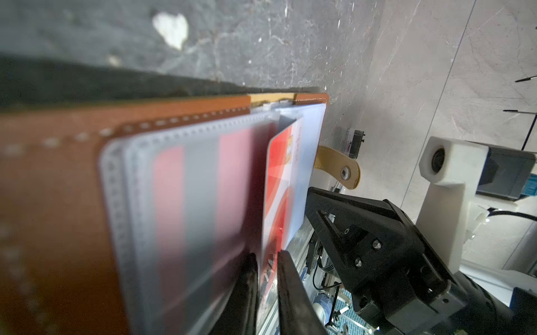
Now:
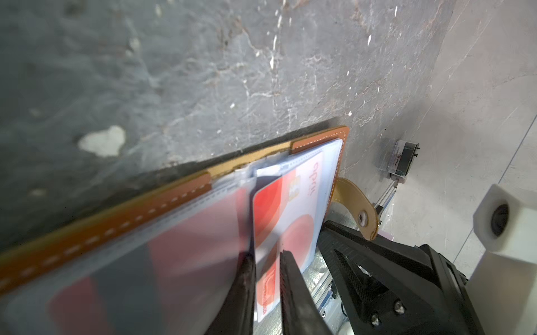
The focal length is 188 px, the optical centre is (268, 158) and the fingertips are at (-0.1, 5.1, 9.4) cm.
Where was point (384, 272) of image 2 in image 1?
[363, 218]
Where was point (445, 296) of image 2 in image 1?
[407, 228]
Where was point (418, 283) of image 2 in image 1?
[389, 221]
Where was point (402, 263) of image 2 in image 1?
[374, 211]
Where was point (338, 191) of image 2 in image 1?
[318, 158]
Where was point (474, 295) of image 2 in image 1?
[422, 226]
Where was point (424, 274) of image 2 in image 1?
[391, 215]
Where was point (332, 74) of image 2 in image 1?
[318, 44]
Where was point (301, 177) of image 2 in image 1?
[300, 133]
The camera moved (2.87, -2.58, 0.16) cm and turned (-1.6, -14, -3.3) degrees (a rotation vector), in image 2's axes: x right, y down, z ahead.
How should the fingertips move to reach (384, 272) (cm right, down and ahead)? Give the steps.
Same point in image 1: (363, 218)
Lens distortion: small
Without the rotation = (363, 218) rotated by (1.6, 14, 3.3) degrees = (424, 230)
Disparity in y = 230 - 272 = -42 px
Pixels from centre = 230 - 158 = 72 px
Depth = (focal length × move down - pixels from centre × move ahead) / disparity = (188 × (-2.58) - 72 × 0.16) / (-42) = (-485.04 - 11.52) / (-42) = -496.56 / (-42) = 11.8 cm
Right of the camera ≈ 7.3 cm
Down from the camera ≈ 6.7 cm
From the fingertips = (right, down, depth) - fingertips = (7.3, 6.7, 11.8) - (-0.1, 5.1, 9.4) = (7.4, 1.6, 2.4) cm
Between the fingers? no
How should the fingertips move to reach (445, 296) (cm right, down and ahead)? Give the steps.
Same point in image 1: (407, 228)
Lens distortion: small
Without the rotation = (407, 228) rotated by (1.6, 14, 3.3) degrees = (487, 250)
Disparity in y = 250 - 296 = -46 px
Pixels from centre = 250 - 158 = 92 px
Depth = (focal length × move down - pixels from centre × move ahead) / disparity = (188 × (-2.58) - 92 × 0.16) / (-46) = (-485.04 - 14.72) / (-46) = -499.76 / (-46) = 10.9 cm
Right of the camera ≈ 10.3 cm
Down from the camera ≈ 7.5 cm
From the fingertips = (right, down, depth) - fingertips = (10.3, 7.5, 10.9) - (-0.1, 5.1, 9.4) = (10.4, 2.4, 1.5) cm
Between the fingers? no
